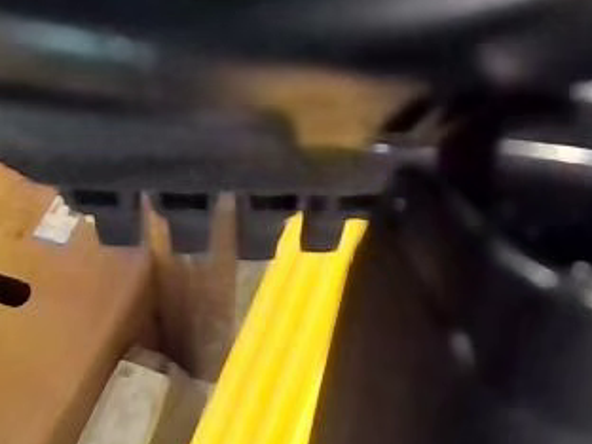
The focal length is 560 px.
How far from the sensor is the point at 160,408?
1.492ft

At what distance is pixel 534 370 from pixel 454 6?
0.028 m

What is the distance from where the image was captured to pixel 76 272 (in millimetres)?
513

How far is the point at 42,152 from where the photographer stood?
0.222ft

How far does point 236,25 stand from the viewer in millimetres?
48

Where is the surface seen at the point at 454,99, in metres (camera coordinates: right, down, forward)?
(0.014, -0.011, 0.054)

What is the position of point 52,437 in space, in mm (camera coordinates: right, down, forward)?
(-196, 174, 425)

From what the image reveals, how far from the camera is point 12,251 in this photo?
0.530m

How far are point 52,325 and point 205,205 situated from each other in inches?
17.39

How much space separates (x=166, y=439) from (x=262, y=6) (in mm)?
454

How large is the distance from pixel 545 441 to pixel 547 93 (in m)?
0.029

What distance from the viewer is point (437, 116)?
56 mm

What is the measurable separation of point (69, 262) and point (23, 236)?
62 millimetres

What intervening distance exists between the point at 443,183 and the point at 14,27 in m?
0.040

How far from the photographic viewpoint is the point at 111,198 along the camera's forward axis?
96 mm

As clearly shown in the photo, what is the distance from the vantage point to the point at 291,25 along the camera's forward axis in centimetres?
4.8

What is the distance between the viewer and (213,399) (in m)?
0.251

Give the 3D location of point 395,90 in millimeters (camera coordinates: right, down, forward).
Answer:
(9, -11, 53)
